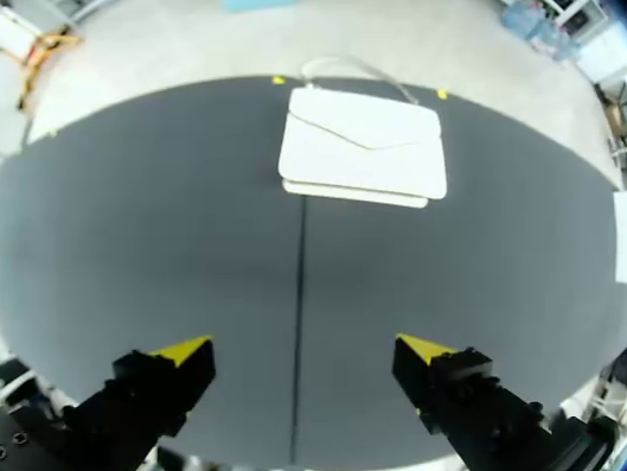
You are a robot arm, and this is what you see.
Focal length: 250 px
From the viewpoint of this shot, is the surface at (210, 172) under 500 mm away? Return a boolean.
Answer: True
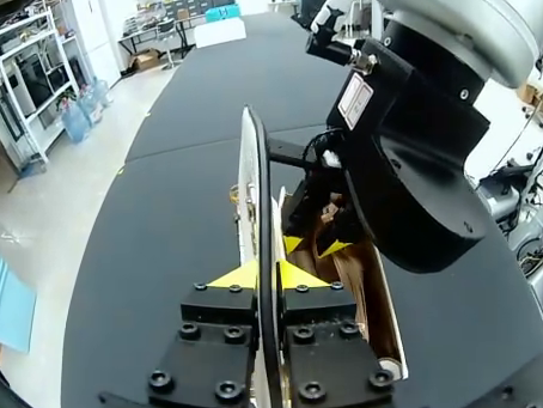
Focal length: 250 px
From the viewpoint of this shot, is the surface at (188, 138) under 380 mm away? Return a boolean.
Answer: False
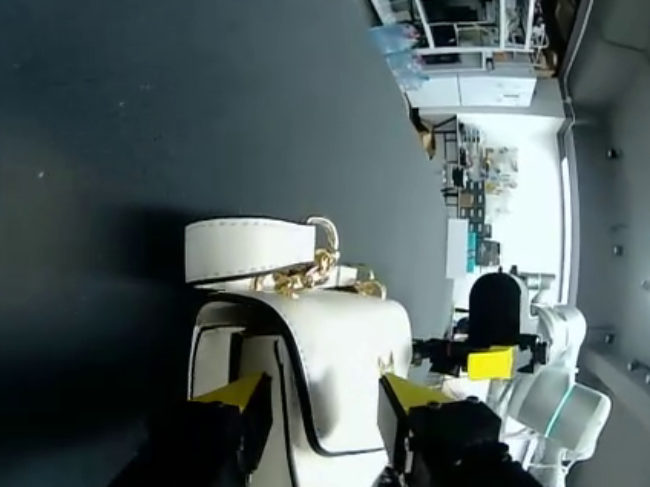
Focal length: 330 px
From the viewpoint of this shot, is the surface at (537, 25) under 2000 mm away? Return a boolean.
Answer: False
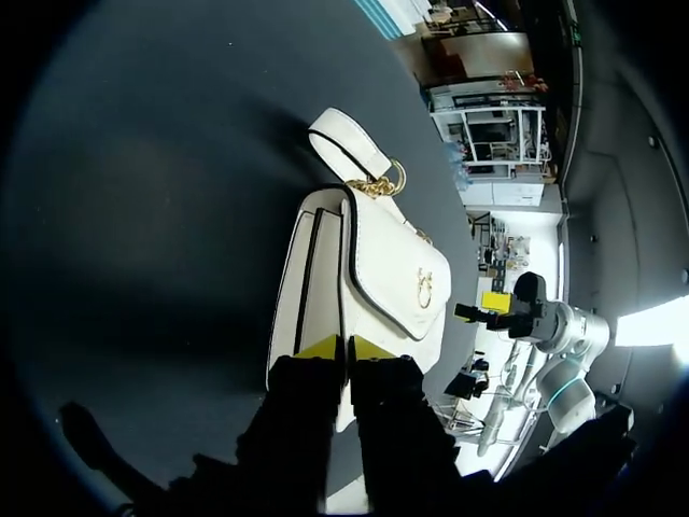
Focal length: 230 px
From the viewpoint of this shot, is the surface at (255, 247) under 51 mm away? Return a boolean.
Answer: False
